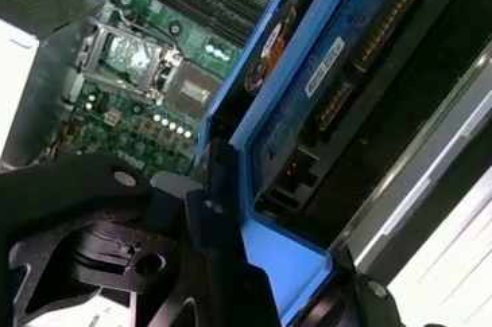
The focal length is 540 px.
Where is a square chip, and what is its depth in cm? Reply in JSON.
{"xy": [193, 89], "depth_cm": 44.7}
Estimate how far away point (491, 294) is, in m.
0.563
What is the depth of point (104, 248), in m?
0.105
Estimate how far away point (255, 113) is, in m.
0.161
